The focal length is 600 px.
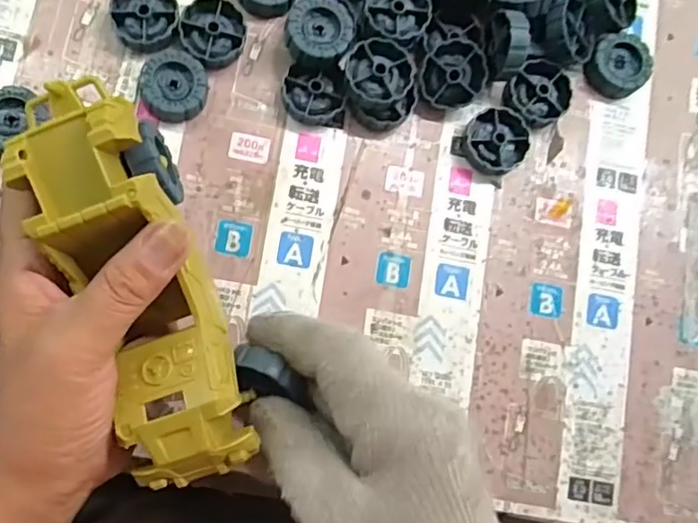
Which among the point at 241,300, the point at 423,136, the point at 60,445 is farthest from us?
the point at 423,136

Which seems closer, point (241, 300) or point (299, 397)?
point (299, 397)

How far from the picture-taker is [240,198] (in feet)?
1.149

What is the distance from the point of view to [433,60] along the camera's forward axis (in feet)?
1.234

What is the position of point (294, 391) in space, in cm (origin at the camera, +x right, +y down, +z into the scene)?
(-2.5, 5.9, 26.7)

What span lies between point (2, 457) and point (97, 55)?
23.8cm

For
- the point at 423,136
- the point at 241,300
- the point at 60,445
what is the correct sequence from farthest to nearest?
the point at 423,136, the point at 241,300, the point at 60,445

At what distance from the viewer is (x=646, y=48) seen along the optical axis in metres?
0.417

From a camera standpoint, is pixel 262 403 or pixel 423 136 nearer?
pixel 262 403

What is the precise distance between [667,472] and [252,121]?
32.2cm

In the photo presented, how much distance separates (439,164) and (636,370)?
6.77 inches

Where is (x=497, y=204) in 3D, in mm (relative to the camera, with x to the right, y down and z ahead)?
(89, -34, 390)

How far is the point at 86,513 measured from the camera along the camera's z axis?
0.363 metres

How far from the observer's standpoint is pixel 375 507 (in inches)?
9.06

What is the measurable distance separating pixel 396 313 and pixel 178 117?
17.1 cm

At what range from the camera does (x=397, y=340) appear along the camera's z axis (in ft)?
1.170

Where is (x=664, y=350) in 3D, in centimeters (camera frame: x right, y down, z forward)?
(18.8, 5.5, 39.3)

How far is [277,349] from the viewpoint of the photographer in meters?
0.268

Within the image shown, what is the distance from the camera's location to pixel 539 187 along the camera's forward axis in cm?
39.8

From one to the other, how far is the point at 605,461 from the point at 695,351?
9.0 centimetres

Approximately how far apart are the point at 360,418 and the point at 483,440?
0.144m

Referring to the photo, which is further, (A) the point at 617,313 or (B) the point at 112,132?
(A) the point at 617,313

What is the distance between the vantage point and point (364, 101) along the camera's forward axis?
1.167 feet
